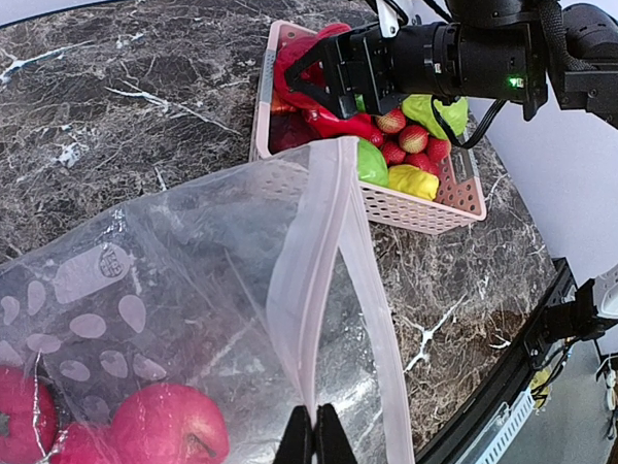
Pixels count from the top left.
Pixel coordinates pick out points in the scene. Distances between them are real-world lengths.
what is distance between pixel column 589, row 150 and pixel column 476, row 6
58.9 cm
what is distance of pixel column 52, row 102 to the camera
29.6 cm
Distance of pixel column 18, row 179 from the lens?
25.9 cm
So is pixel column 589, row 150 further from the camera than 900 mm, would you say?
no
